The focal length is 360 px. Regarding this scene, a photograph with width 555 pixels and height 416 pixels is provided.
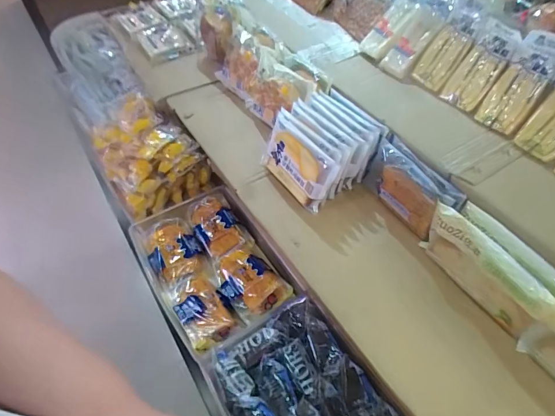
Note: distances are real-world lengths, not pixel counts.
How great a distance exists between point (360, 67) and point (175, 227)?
18.99 inches

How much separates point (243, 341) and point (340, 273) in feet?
0.619

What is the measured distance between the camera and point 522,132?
1.749ft

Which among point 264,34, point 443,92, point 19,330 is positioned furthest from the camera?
point 264,34

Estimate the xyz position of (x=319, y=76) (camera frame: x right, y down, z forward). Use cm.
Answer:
(7.4, -23.2, 63.8)

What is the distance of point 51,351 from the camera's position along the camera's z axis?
0.373m

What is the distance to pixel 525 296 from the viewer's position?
0.400 m

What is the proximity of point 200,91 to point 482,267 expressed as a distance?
66.5cm

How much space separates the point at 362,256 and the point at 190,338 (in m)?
0.299

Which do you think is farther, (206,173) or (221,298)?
(206,173)

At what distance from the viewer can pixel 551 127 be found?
20.05 inches

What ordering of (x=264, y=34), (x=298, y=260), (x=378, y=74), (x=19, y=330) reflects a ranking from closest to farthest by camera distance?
(x=19, y=330) → (x=298, y=260) → (x=378, y=74) → (x=264, y=34)

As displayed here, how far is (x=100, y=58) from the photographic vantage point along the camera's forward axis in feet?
3.755

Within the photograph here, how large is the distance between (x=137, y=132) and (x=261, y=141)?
269 millimetres

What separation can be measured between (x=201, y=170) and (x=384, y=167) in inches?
15.60

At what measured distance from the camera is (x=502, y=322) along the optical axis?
0.452 metres

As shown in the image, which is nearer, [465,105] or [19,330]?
[19,330]

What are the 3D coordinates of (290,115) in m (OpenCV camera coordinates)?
(0.023, -0.152, 0.599)

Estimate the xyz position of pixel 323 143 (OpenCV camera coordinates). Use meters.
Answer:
(0.071, -0.099, 0.556)

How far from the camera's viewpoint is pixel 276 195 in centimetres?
61.7

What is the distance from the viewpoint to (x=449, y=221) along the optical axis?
47.0cm

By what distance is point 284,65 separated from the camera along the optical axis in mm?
688

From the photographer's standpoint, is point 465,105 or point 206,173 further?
point 206,173
